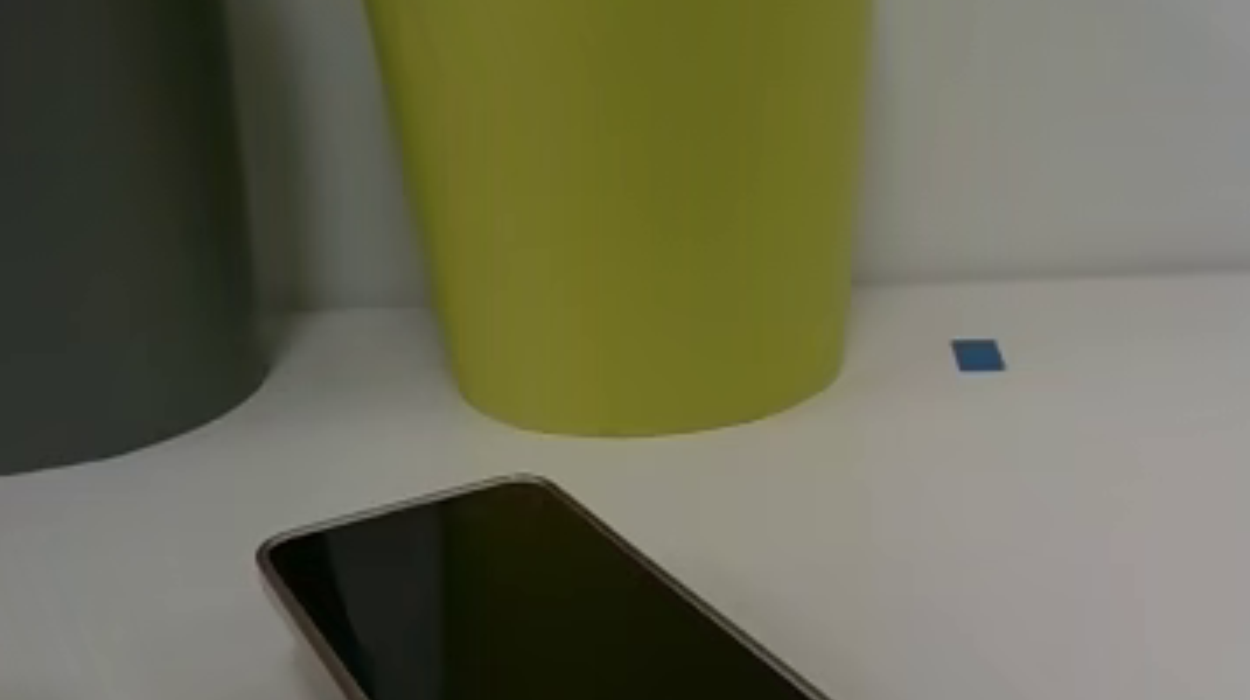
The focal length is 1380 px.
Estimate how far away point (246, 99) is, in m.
0.601
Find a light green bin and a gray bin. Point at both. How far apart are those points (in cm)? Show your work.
Light green bin: pixel (621, 36), depth ≈ 42.7 cm
Gray bin: pixel (103, 246), depth ≈ 46.8 cm
Difference across the image ≈ 19.1 cm
Depth difference = 46.8 − 42.7 = 4.1 cm
Straight-line distance = √(difference across the image² + depth difference²) = √(19.1² + 4.1²) = 19.5 cm
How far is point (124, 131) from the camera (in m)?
0.460
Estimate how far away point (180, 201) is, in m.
0.488
